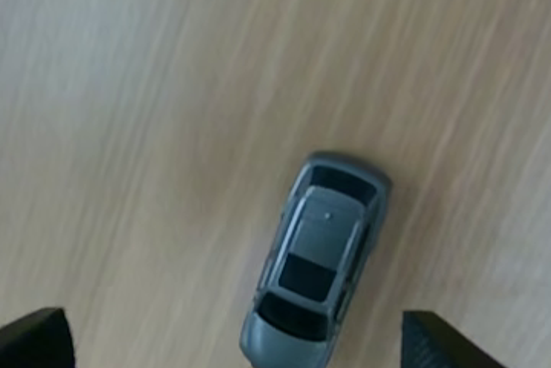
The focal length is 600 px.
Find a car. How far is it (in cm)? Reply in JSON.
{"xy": [332, 218], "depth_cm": 15.6}
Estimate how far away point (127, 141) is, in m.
0.18
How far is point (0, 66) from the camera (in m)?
0.18
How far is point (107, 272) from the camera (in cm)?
18.7
